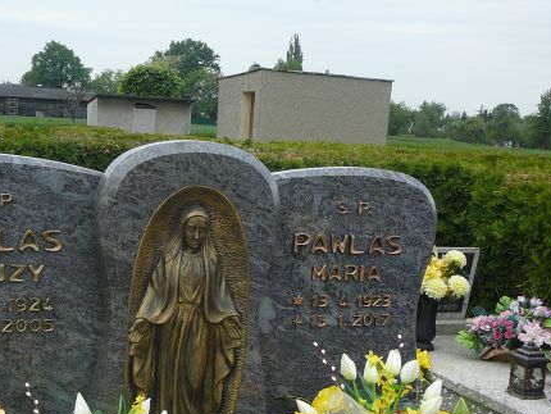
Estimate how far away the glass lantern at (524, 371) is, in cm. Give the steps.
Opposite edges: (527, 344), (527, 399)
Actual size: about 26.9 cm
Apparent size = 399 - 344 = 55 px
Focal length: about 920 px
Depth = focal length * actual size / apparent size = 920 * 26.9 / 55 = 450.0 cm
